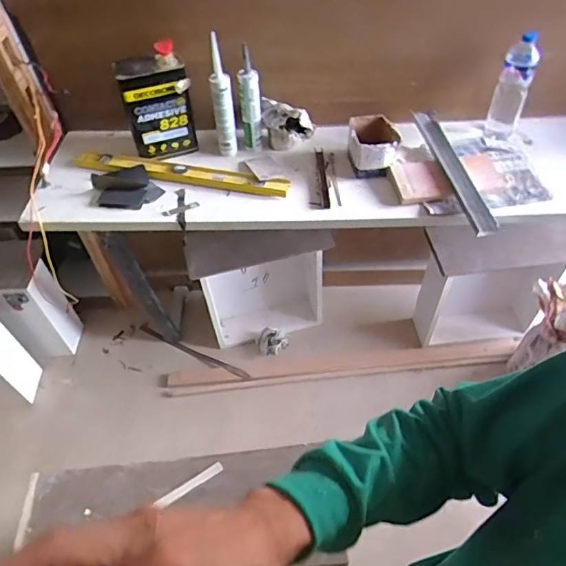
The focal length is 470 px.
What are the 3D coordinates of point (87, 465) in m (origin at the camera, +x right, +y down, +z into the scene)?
(-0.704, 0.657, 1.703)

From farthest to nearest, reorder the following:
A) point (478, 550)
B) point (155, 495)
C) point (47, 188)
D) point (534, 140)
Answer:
1. point (534, 140)
2. point (47, 188)
3. point (155, 495)
4. point (478, 550)

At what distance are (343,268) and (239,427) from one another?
2.513 feet

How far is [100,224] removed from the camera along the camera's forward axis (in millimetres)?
1196

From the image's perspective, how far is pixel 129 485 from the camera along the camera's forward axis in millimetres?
1108

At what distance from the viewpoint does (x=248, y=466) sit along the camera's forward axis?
3.700ft

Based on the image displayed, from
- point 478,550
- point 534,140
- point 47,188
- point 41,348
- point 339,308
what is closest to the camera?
point 478,550

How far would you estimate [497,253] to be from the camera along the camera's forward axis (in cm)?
159.4

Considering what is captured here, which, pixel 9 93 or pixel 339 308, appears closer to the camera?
pixel 9 93

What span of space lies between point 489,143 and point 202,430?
137.7 cm

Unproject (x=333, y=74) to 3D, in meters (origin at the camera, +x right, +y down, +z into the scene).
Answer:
(0.152, -0.625, 1.416)

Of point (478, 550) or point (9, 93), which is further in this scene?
point (9, 93)

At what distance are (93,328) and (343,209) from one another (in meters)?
1.268

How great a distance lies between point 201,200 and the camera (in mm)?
1250

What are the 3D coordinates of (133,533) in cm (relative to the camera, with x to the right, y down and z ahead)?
(-8.1, 13.5, 25.5)

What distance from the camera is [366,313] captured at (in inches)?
83.11

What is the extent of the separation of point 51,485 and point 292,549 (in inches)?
40.14

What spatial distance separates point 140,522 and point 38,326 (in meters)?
1.681

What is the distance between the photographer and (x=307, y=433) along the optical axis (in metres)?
1.803

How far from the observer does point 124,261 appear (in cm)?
147.3

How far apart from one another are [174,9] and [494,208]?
101.9 cm

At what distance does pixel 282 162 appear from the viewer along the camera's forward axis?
4.279ft

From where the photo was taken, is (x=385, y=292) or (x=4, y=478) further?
(x=385, y=292)
